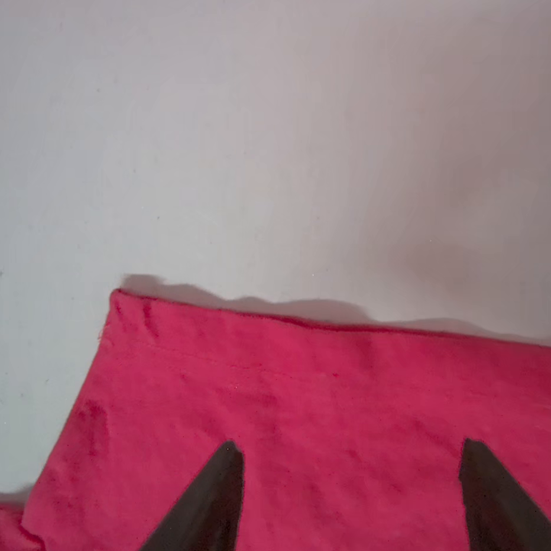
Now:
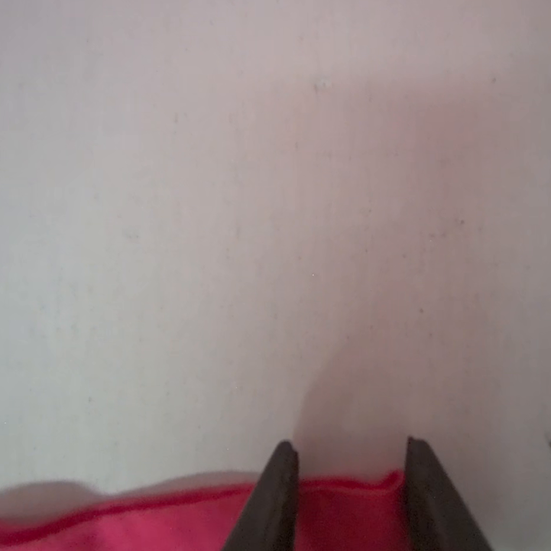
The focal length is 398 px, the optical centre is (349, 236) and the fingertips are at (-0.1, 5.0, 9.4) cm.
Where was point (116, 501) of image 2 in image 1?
[385, 326]
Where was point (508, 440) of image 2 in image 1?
out of view
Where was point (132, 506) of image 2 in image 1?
[396, 331]
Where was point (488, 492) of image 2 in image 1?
out of view
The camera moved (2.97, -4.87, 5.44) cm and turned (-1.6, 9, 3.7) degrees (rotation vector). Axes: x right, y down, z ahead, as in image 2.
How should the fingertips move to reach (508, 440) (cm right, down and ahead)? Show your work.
Match in image 1: out of view, so can't triangulate
Estimated depth: about 9.7 cm
Right of the camera: about 3.9 cm
Down from the camera: about 4.6 cm
From the fingertips = (right, down, depth) - fingertips = (3.9, 4.6, 9.7) - (-0.1, 5.0, 9.4) = (4.0, -0.4, 0.3) cm
Would the fingertips close on that exact spot? maybe
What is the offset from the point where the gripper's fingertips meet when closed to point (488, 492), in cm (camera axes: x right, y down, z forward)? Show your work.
Match in image 1: out of view, so can't triangulate
Estimated depth: about 9.6 cm
Right of the camera: about 3.4 cm
Down from the camera: about 5.8 cm
From the fingertips = (right, down, depth) - fingertips = (3.4, 5.8, 9.6) - (-0.1, 5.0, 9.4) = (3.5, 0.8, 0.2) cm
Would the fingertips close on that exact spot? maybe
